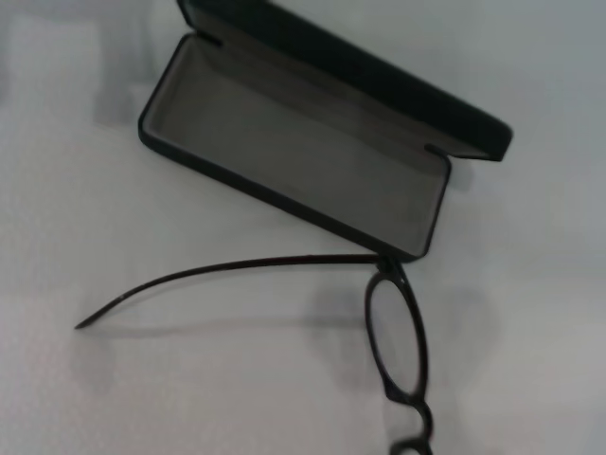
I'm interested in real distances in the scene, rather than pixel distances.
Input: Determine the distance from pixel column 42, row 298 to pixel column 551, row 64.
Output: I'd say 37.4 centimeters.
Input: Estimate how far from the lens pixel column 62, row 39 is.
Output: It's 31.4 centimeters away.
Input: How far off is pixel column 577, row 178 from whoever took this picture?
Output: Roughly 40.5 centimeters.
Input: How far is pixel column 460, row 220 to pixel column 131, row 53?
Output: Estimated: 22.1 centimeters.
